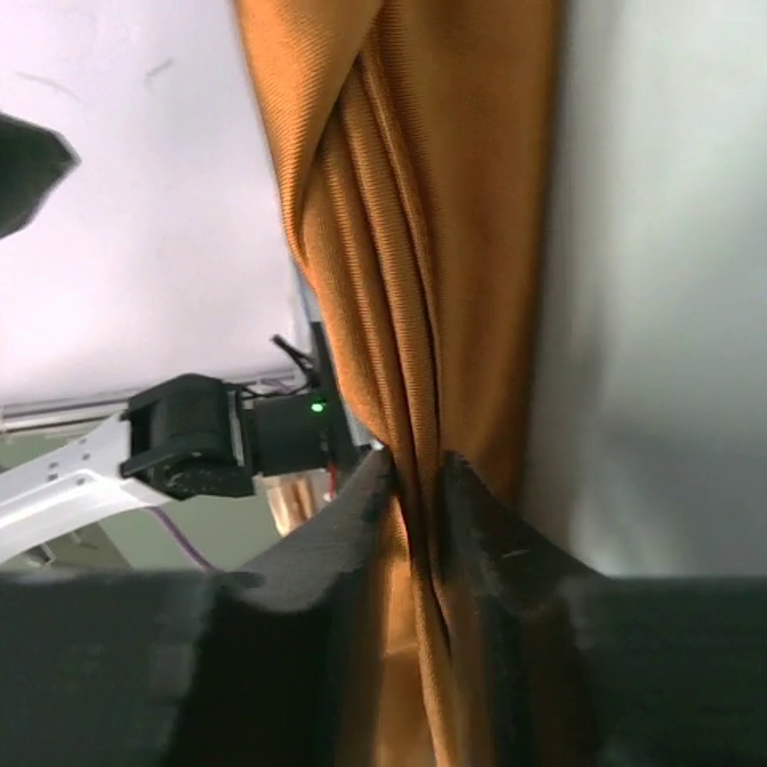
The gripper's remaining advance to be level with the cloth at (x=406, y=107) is 40 mm.
